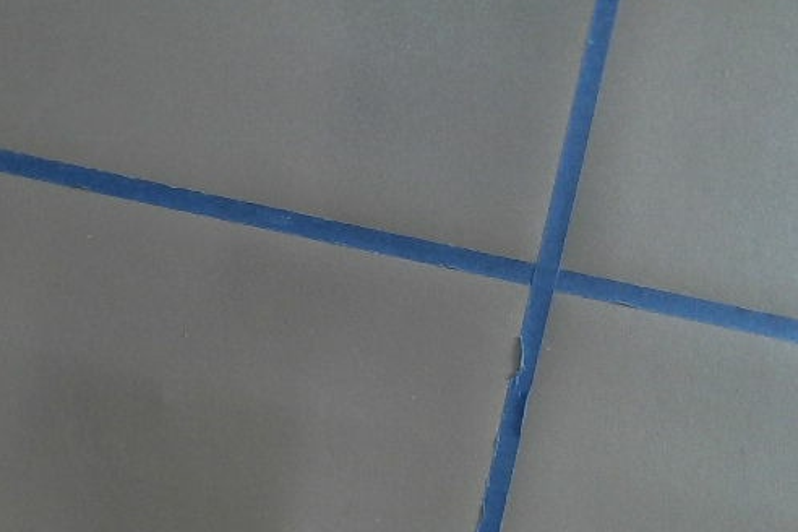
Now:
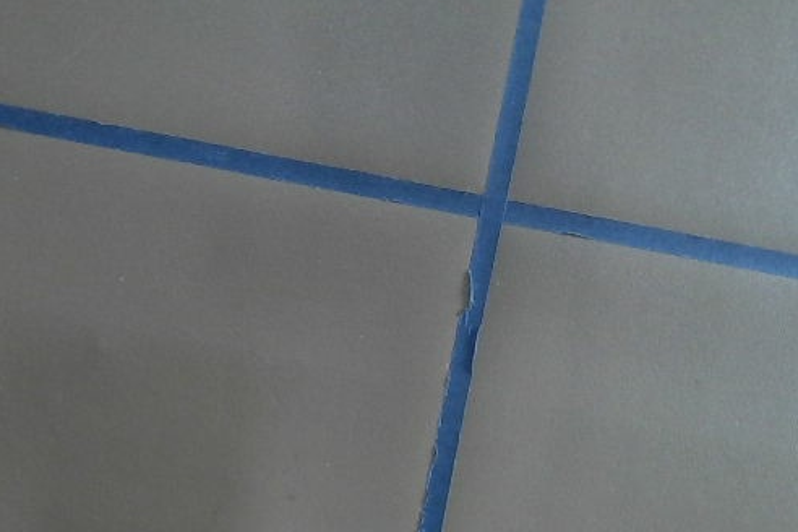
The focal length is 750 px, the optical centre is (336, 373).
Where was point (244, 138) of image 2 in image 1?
[307, 204]
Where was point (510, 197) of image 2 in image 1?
[561, 266]
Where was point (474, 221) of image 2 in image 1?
[526, 288]
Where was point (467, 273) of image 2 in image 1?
[519, 338]
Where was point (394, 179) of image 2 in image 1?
[450, 246]
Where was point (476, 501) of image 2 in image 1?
out of view
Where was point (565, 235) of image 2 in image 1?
[615, 305]
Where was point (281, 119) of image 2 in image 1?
[343, 186]
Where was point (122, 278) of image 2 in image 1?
[186, 334]
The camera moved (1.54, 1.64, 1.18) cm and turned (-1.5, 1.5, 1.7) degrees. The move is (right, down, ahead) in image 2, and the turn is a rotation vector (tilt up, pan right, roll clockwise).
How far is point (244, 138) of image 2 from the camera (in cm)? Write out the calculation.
In image 1: (307, 204)
Lens distortion: small
Without the rotation = (307, 204) rotated by (1.5, -1.5, -1.7) degrees = (282, 184)
Parallax in y = 184 - 138 = 46 px
Pixels from centre = 184 - 373 = -189 px
Depth = (focal length * move down - pixels from centre * move ahead) / parallax = (750 * 1.64 - (-189) * 1.18) / 46 = (1230 - (-223.02)) / 46 = 1453.02 / 46 = 31.6 cm
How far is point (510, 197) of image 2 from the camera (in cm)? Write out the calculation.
In image 1: (561, 266)
Lens distortion: small
Without the rotation = (561, 266) rotated by (1.5, -1.5, -1.7) degrees = (537, 240)
Parallax in y = 240 - 197 = 43 px
Pixels from centre = 240 - 373 = -133 px
Depth = (focal length * move down - pixels from centre * move ahead) / parallax = (750 * 1.64 - (-133) * 1.18) / 43 = (1230 - (-156.94)) / 43 = 1386.94 / 43 = 32.3 cm
